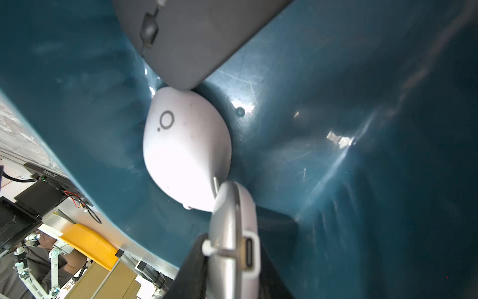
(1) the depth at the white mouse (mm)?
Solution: I'd estimate 98 millimeters.
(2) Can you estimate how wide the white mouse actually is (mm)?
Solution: It measures about 59 millimeters.
